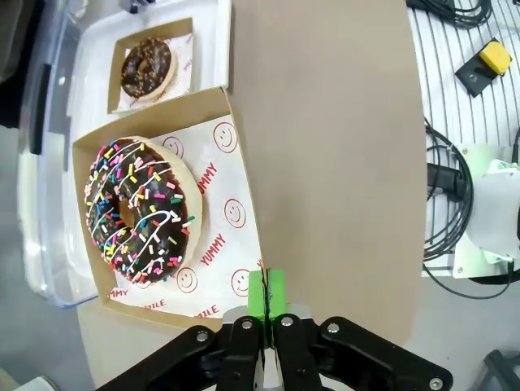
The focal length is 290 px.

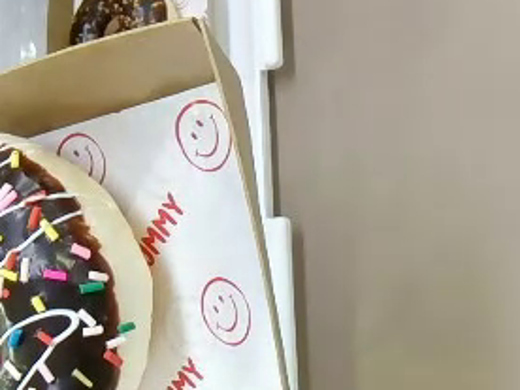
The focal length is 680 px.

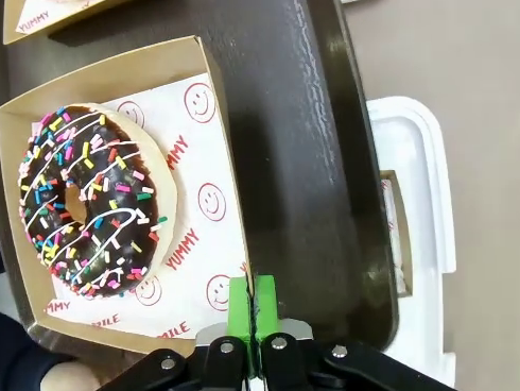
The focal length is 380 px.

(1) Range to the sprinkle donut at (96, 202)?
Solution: 17.5 cm
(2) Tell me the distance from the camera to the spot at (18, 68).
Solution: 26.0 cm
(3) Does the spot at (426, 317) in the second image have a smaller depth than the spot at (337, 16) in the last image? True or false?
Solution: false
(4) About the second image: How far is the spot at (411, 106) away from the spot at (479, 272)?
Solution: 11.3 cm
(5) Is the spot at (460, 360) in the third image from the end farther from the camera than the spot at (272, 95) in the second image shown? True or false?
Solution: true
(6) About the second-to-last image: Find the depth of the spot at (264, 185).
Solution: 44.8 cm
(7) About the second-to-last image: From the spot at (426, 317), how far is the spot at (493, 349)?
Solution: 4.6 cm
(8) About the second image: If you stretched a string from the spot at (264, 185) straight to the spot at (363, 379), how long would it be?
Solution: 14.2 cm
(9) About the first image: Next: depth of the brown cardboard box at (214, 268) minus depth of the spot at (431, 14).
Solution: -23.5 cm
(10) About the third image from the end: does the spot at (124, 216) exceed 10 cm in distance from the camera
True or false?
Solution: true
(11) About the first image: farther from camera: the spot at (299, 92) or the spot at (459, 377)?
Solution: the spot at (459, 377)
